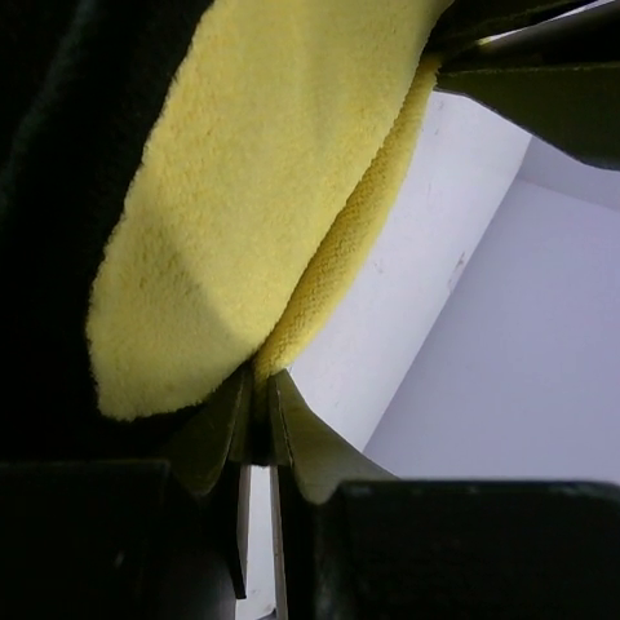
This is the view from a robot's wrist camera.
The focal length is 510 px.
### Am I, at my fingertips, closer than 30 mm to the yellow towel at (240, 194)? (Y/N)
N

